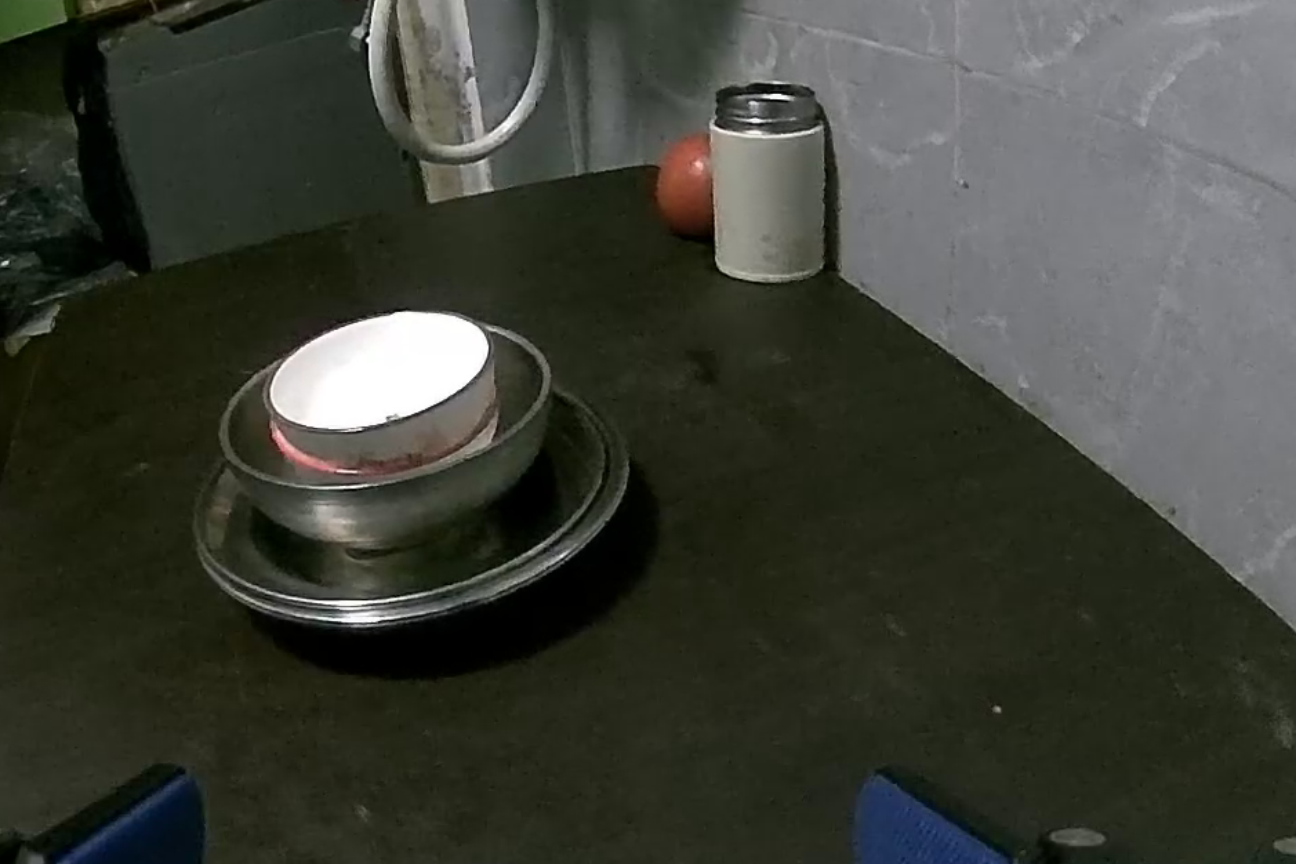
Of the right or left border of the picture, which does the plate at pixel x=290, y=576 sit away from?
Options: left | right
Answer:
right
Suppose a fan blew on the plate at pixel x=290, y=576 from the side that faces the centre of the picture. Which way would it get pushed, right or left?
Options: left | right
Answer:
left
